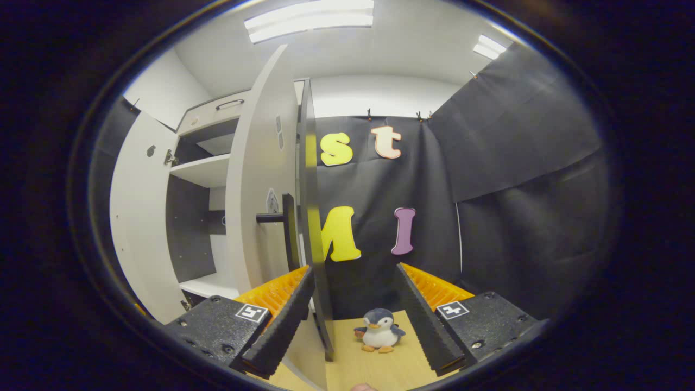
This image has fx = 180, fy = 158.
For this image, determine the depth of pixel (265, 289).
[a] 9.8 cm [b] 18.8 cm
a
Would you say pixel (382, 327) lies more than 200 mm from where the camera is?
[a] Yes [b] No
a
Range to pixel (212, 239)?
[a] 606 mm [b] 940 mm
a
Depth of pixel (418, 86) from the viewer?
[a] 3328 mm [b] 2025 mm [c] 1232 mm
c
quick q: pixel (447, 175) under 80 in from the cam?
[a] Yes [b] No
a
